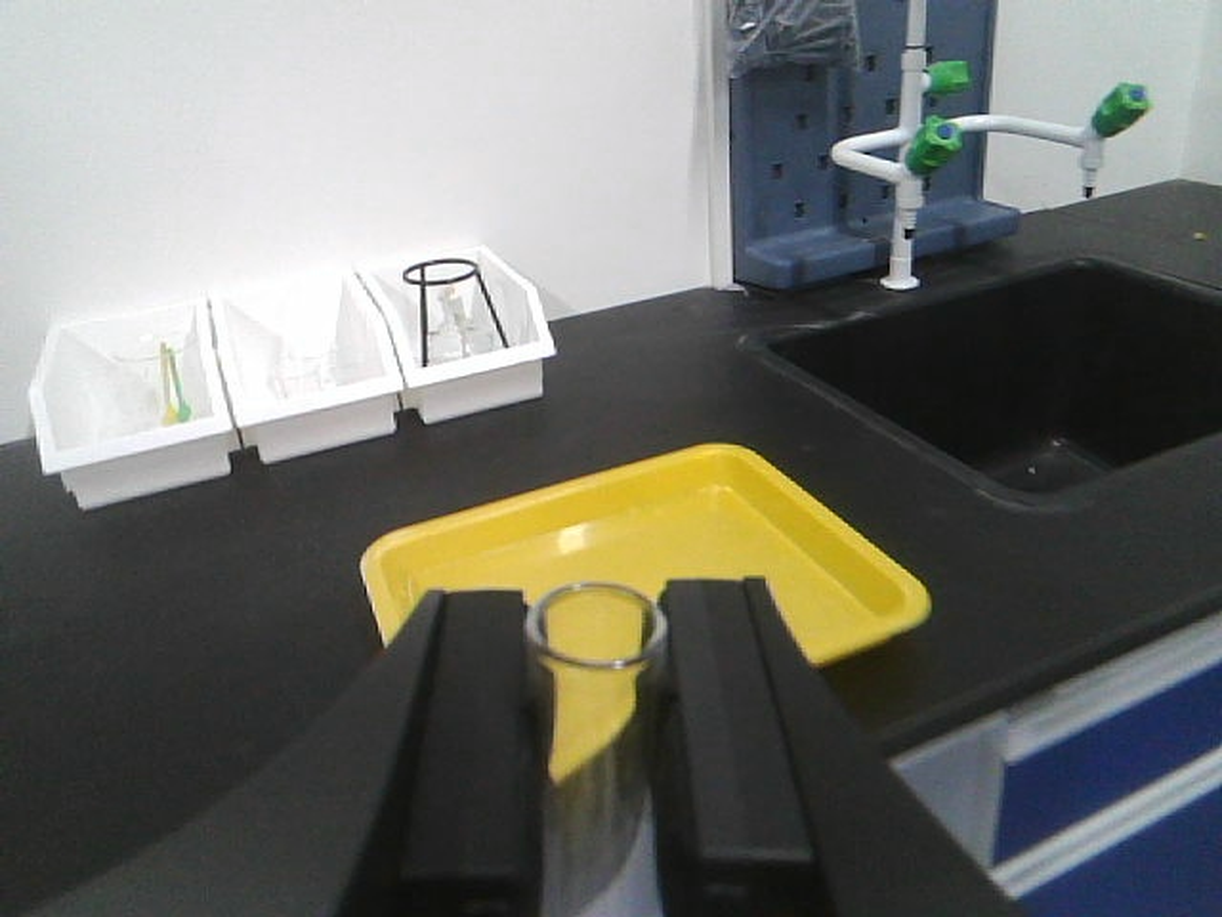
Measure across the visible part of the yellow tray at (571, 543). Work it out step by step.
Real size ~ 37.1 cm
Edges: (387, 534), (891, 559)
Apparent size = sqrt((891 - 387)**2 + (559 - 534)**2) = 505 px
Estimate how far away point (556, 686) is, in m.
0.109
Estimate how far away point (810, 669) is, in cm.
10.6
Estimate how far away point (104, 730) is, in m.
0.610
